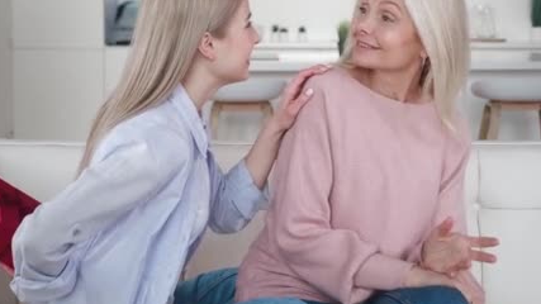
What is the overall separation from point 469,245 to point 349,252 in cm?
21

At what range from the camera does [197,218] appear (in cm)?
193

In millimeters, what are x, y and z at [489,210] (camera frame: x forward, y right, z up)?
(2588, 496, -133)

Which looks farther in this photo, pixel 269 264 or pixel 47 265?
pixel 269 264

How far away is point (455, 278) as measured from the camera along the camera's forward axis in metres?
1.95

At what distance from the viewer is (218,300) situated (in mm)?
2199

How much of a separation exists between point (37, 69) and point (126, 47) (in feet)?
1.86

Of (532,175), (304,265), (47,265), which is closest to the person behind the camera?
(47,265)

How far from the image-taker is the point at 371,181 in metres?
2.06

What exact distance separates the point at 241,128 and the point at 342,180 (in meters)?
4.75

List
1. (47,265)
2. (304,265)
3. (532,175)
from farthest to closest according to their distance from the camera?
1. (532,175)
2. (304,265)
3. (47,265)

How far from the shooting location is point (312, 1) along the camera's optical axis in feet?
24.8

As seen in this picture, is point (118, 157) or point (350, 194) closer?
point (118, 157)

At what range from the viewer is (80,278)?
5.86 feet

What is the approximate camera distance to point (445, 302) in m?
1.86

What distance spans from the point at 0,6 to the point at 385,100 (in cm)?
628

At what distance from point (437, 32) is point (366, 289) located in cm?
49

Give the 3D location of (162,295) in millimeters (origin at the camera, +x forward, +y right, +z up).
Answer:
(1803, -170, -227)

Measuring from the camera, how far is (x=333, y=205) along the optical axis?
2.08m

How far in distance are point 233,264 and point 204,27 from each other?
759 mm

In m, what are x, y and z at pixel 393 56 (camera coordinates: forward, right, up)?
(2.11, 0.23, 0.18)

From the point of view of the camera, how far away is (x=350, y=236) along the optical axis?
1.98 metres

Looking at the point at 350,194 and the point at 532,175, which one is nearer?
the point at 350,194
